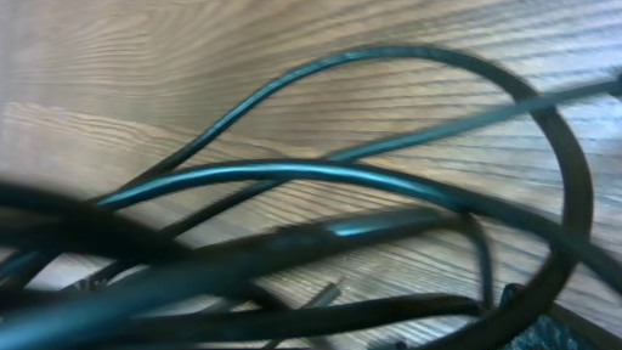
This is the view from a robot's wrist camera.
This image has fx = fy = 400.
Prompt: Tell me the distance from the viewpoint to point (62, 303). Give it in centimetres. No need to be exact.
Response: 8 centimetres.

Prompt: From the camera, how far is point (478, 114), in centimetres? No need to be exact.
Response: 21 centimetres.

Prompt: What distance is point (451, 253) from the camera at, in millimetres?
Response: About 220 millimetres.

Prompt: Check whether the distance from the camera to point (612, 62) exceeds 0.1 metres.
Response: yes

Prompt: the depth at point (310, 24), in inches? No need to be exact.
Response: About 11 inches from the camera.

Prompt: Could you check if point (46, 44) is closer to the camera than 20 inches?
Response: no

